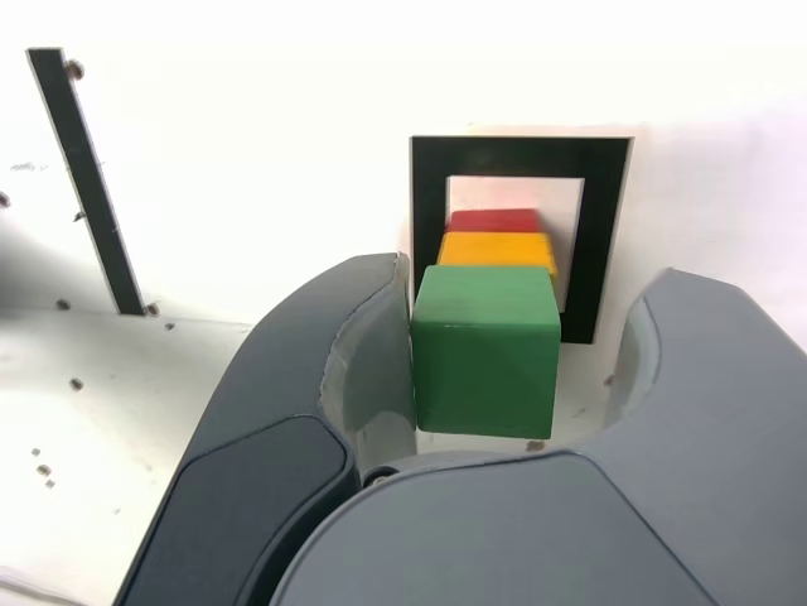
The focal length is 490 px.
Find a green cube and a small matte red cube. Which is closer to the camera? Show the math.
Green cube: pixel (486, 322), depth ~ 12.3 cm
Small matte red cube: pixel (497, 220), depth ~ 23.0 cm
Compare the depths: 12.3 < 23.0
Closer to the camera: green cube
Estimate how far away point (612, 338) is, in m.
0.259
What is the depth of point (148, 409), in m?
0.347
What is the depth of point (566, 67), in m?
0.204
